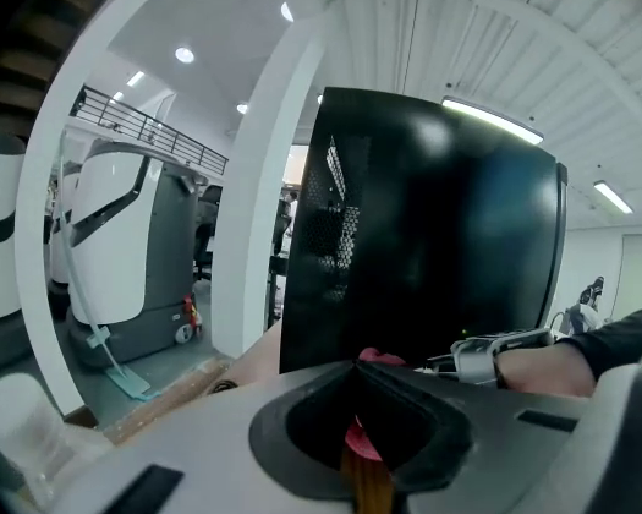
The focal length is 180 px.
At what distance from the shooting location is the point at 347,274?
0.205 m

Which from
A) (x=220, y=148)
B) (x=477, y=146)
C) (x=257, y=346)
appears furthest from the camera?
(x=220, y=148)

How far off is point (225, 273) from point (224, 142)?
770.8 cm

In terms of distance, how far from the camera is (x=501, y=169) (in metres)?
0.156

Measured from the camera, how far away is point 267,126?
35.41 inches

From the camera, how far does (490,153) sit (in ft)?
0.514

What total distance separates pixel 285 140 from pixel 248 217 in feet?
1.684

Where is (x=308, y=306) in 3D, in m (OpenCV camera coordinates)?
(-0.015, 0.059, 0.216)

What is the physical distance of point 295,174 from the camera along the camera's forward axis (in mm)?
6580

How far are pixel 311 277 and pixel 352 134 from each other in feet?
0.562

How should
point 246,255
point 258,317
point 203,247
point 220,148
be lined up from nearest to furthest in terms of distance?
point 246,255 < point 258,317 < point 203,247 < point 220,148

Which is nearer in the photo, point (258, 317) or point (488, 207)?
point (488, 207)

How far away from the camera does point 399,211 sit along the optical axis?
189 millimetres

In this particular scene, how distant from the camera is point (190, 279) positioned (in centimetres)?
108.6

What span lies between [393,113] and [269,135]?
3.053 feet

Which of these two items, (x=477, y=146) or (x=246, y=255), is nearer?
(x=477, y=146)

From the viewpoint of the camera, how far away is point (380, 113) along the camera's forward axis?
7.12 inches

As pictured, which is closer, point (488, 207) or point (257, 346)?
point (488, 207)

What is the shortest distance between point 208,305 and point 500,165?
2.092m

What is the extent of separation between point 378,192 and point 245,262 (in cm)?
90.7

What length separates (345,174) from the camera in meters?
0.195

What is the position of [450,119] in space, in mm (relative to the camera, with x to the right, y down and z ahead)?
(149, -174, 163)

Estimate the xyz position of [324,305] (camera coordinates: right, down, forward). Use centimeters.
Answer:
(0.4, 5.7, 21.3)
